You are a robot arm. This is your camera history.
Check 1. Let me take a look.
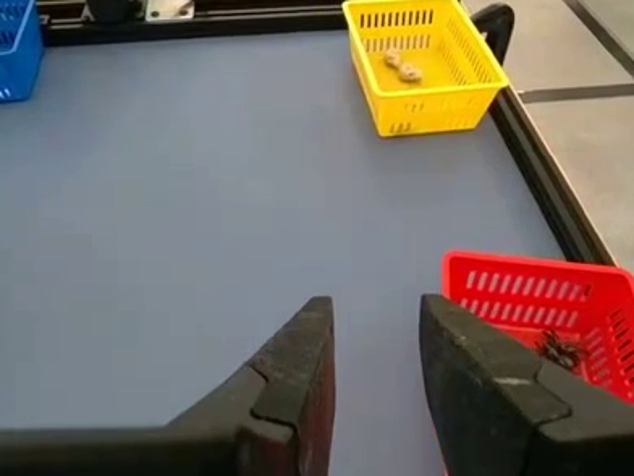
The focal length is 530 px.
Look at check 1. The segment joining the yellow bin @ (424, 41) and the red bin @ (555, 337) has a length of 34.2cm.
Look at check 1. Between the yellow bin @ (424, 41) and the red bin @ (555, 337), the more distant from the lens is the yellow bin.
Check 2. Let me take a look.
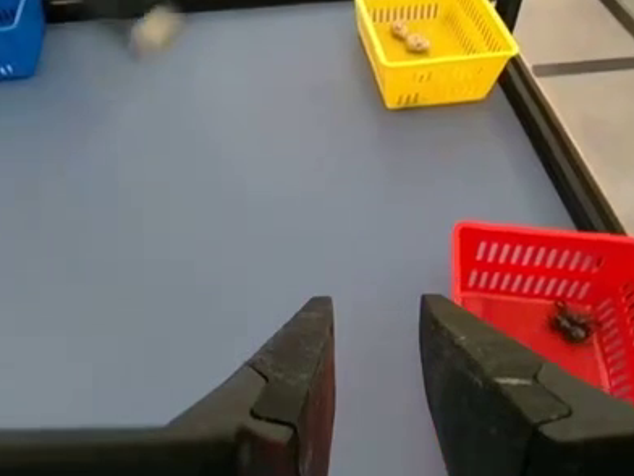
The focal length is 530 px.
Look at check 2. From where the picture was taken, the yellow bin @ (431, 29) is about 52.7cm away.
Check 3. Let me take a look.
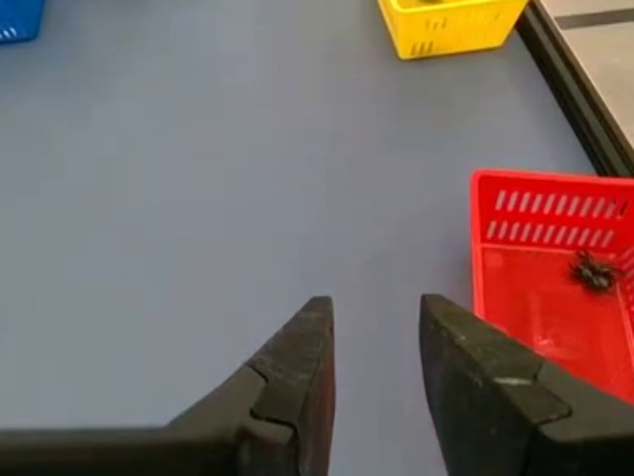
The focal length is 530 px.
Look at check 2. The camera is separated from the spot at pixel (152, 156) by 43.0cm.
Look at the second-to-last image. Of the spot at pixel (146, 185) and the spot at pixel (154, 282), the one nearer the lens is the spot at pixel (154, 282).
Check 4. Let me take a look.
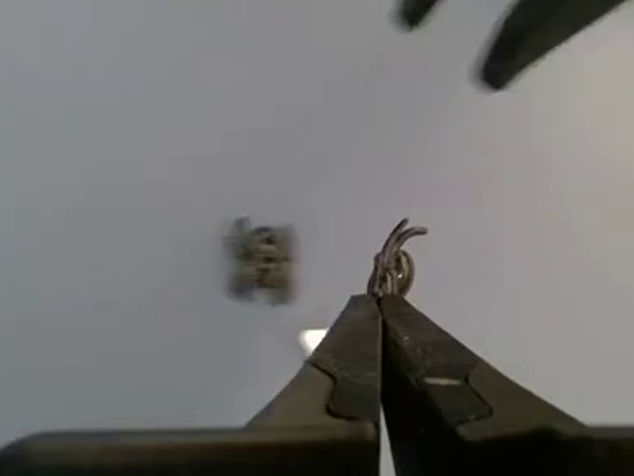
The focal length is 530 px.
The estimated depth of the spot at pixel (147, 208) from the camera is 17.6cm.
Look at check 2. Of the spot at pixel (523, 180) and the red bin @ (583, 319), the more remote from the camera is the spot at pixel (523, 180).
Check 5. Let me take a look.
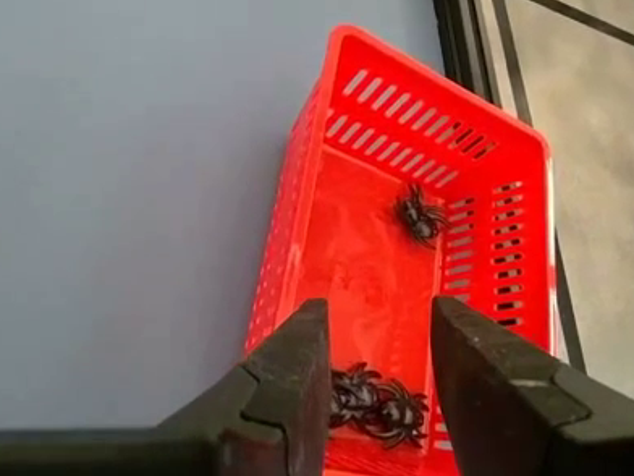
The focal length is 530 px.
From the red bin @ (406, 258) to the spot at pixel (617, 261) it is 178.1cm.
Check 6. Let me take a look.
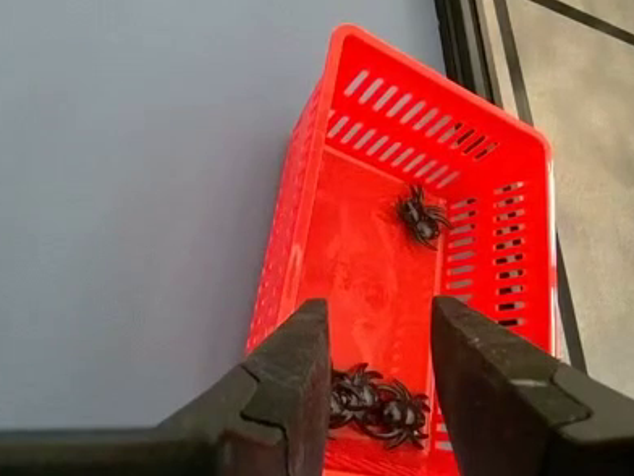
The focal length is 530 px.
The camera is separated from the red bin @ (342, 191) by 23.8cm.
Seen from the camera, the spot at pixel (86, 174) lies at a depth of 18.7cm.
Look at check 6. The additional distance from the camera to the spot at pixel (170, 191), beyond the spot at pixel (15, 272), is 3.4cm.
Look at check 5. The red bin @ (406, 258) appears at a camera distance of 24.6cm.
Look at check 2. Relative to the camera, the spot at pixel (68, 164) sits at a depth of 42.6cm.
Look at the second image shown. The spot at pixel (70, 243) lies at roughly 37.6cm from the camera.
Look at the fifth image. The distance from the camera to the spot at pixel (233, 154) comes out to 21.9cm.
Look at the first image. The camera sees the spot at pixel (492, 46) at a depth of 57.2cm.
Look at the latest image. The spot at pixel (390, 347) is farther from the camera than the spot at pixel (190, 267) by 3.3cm.
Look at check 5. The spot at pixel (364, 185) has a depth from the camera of 24.5cm.
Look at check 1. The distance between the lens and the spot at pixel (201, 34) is 57.4cm.
